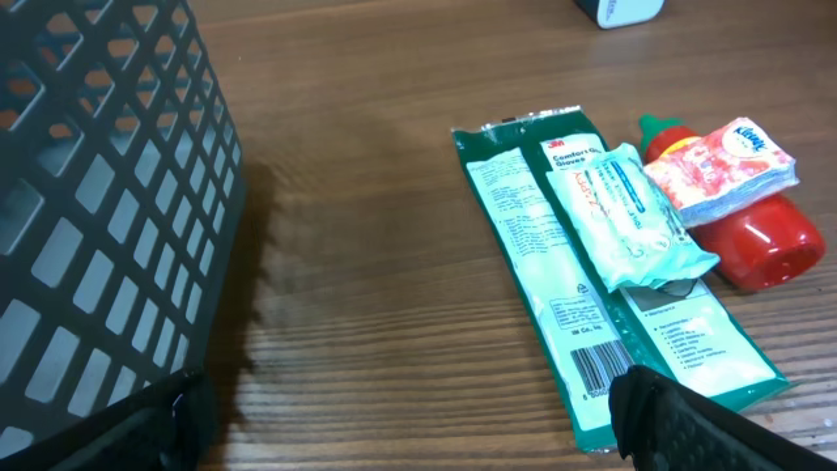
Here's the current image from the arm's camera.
Is 57 centimetres more than the distance from the fingertips to the red bottle at (765,240)?
yep
how far do the fingers have to go forward to get to the long green packet at (667,329)
Use a full sentence.
To be level with the long green packet at (667,329), the gripper must still advance 15.6 centimetres.
The long green packet at (667,329) is on the left or the right of the end effector? Use a full sentence.
Measured against the claw, the long green packet at (667,329) lies right.
